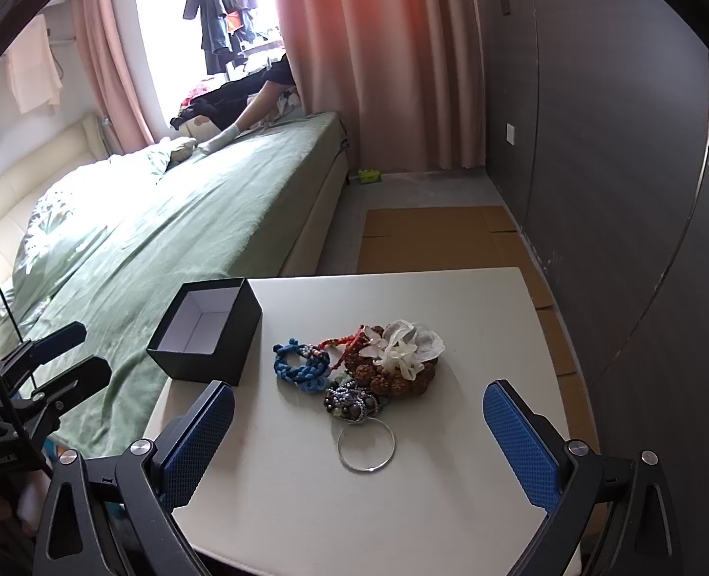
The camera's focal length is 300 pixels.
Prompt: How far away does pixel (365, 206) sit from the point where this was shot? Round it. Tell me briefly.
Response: Estimated at 58 in.

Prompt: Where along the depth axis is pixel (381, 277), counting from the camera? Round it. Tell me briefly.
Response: 15 in, roughly.

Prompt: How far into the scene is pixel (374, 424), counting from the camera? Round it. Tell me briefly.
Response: It's roughly 10 in from the lens.

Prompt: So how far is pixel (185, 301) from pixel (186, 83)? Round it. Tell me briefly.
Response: ~90 in

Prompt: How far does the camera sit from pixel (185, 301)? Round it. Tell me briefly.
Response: Roughly 14 in from the viewpoint.

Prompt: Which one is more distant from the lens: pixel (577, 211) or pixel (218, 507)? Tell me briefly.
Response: Pixel (577, 211) is the farther one.

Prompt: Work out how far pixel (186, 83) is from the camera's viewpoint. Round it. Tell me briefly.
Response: 64 in from the camera.

